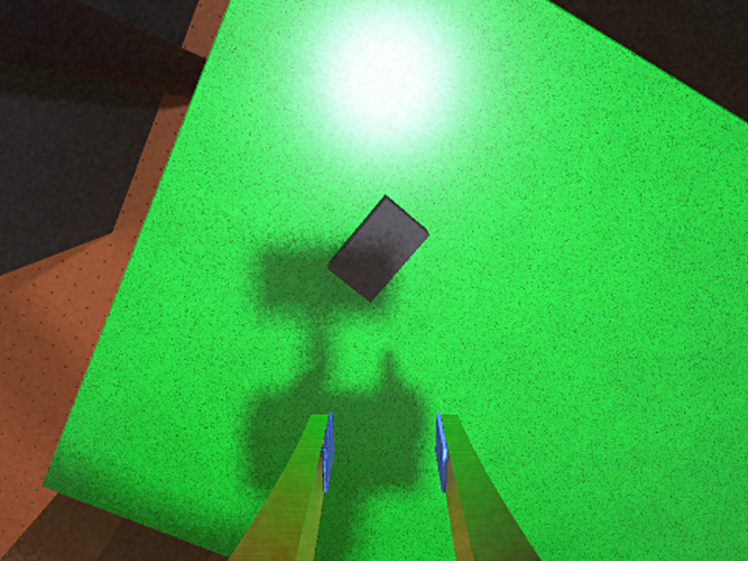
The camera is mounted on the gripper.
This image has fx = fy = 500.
1. Give the lateral move that would center the gripper on the box at 377,248.
left by 0.6cm
2. How much more must the gripper move forward for its fingers to be level with the box at 377,248?
A: 5.8cm
B: 12.7cm
C: 2.7cm
D: 27.6cm
D
3. Along the gripper's pointing direction, would the spot at 324,100 lie beyond a 20cm advance?
A: No
B: Yes
B
4. In which direction and by how much should the end effector translate sideways to align with the spot at 391,366?
right by 0.8cm
5. Give me the fingertip distance to the spot at 370,463.
A: 3.9cm
B: 39.1cm
C: 8.4cm
D: 18.1cm
B
